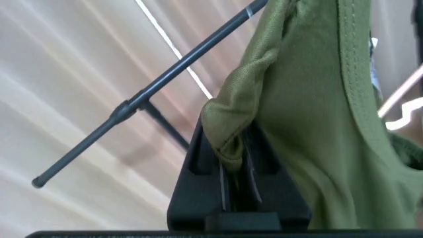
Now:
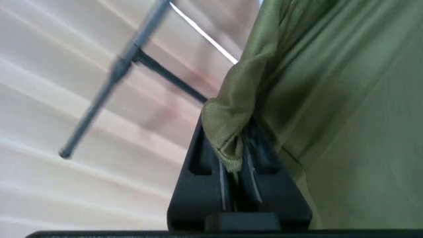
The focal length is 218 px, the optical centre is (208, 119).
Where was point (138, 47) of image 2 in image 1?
[147, 97]
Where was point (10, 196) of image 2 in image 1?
out of view
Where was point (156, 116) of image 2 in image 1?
[138, 151]
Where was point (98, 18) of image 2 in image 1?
[110, 55]
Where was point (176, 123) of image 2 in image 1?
[155, 161]
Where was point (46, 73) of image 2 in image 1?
[41, 91]
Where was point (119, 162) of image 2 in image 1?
[86, 191]
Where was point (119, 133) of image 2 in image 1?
[96, 162]
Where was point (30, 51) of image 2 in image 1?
[33, 68]
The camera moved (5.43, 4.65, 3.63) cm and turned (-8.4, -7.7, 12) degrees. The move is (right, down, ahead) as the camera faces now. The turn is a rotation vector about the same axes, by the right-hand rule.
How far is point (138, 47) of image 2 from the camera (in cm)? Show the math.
Same point in image 1: (147, 97)
Lens distortion: small
Corrected for the turn = (147, 97) rotated by (8.4, 7.7, -12) degrees = (170, 76)
Parallax in x = 170 − 138 = 32 px
Pixels from centre = 170 − 208 = -38 px
Depth = (focal length × move right − pixels from centre × move ahead) / parallax = (218 × 5.43 − (-38) × 3.63) / 32 = (1183.74 − (-137.94)) / 32 = 1321.68 / 32 = 41.3 cm
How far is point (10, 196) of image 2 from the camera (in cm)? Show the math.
Same point in image 1: out of view, so can't triangulate
Depth ≈ 71.1 cm
